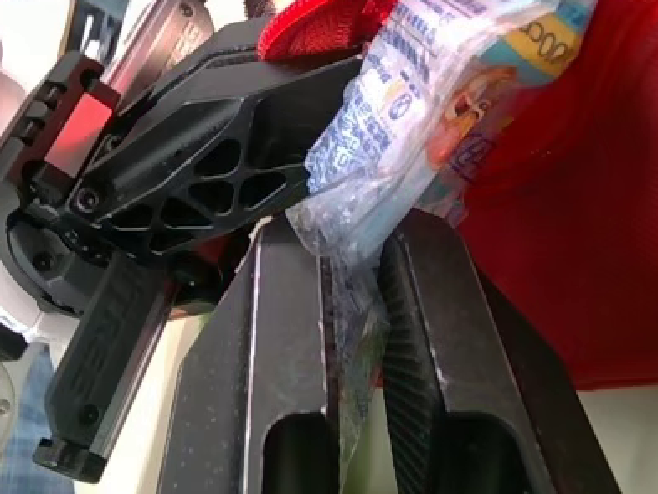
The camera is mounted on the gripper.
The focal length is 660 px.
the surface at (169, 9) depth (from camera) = 15.4 centimeters
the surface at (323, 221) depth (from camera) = 7.7 centimeters
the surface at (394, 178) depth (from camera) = 7.4 centimeters
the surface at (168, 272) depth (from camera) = 13.2 centimeters
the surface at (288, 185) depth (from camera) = 10.1 centimeters
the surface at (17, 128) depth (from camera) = 12.5 centimeters
